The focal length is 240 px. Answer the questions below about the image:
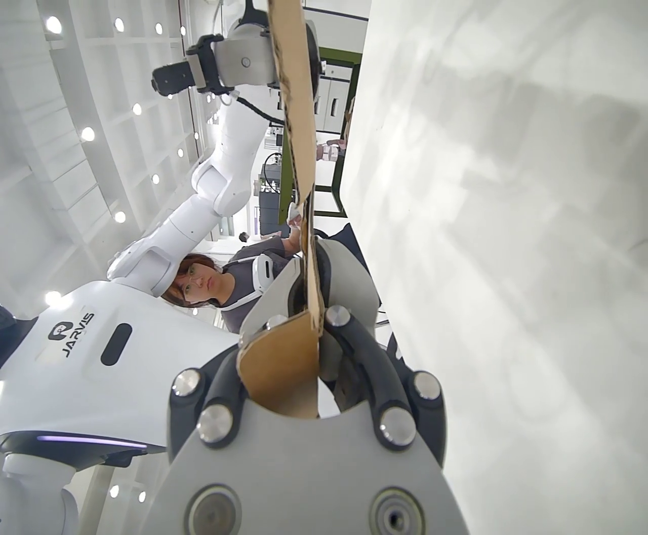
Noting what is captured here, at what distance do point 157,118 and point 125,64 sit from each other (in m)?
1.13

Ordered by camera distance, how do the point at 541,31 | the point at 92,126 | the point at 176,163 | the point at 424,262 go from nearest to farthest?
the point at 541,31
the point at 424,262
the point at 92,126
the point at 176,163

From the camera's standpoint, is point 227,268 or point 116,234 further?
point 116,234

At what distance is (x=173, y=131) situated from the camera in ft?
18.55

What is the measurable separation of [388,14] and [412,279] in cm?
47.1

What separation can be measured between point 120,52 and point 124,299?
6.03 meters

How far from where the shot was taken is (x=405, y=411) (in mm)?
57

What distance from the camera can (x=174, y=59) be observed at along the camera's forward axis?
5.39 m

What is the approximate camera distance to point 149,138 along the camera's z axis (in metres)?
4.87

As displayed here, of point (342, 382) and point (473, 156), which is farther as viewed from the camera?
point (473, 156)

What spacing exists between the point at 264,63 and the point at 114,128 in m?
5.58

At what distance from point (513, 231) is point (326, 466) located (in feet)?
0.73

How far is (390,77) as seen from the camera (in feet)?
1.35

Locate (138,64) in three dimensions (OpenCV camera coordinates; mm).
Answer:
(-3549, -3712, 4389)

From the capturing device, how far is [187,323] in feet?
1.50

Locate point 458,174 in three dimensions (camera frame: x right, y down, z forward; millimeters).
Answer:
(150, -87, 255)

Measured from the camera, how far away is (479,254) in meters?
0.23

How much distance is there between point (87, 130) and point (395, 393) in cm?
565.4

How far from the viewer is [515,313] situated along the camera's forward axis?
0.19 meters

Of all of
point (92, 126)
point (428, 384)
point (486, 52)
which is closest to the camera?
point (428, 384)

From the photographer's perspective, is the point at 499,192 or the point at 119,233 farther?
the point at 119,233

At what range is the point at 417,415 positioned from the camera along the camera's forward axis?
0.06 meters

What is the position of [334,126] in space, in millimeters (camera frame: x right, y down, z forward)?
(115, -968, 1820)
